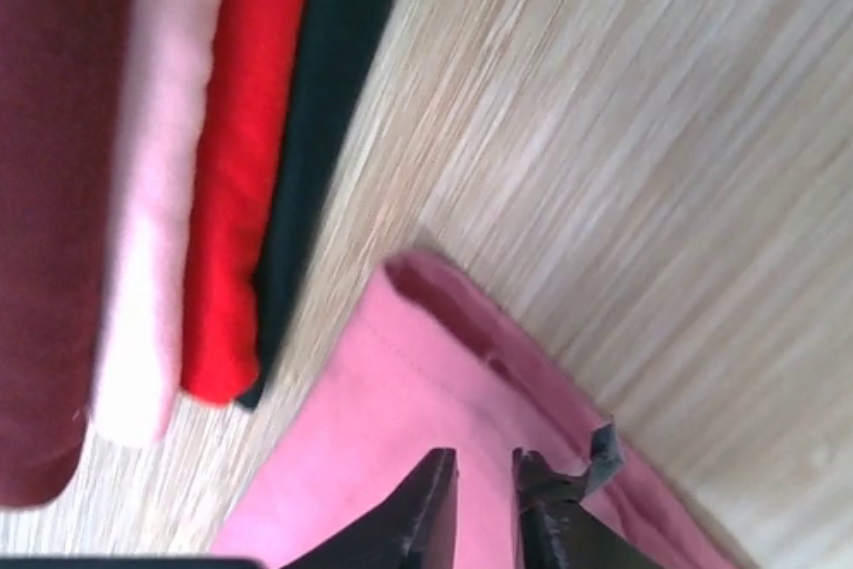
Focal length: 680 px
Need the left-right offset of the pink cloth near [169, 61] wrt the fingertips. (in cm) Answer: 5.2 left
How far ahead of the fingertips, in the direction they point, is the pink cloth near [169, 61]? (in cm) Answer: 3.1
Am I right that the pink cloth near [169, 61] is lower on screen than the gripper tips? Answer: no
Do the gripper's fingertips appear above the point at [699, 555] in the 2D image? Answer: yes
